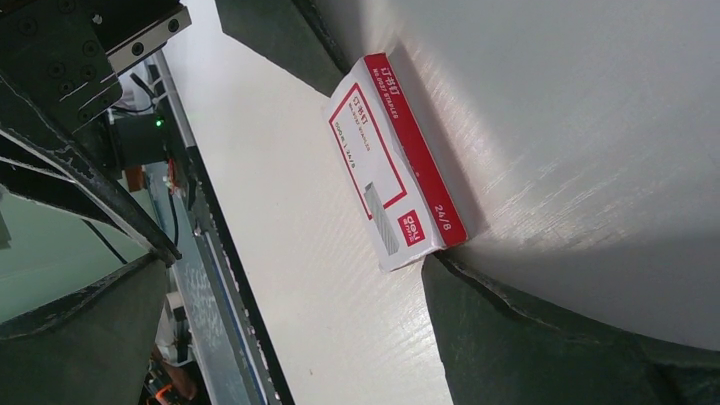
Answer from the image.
The TCP must translate sideways to align with the red-and-white box @ (415, 224), by four centimetres to the right.
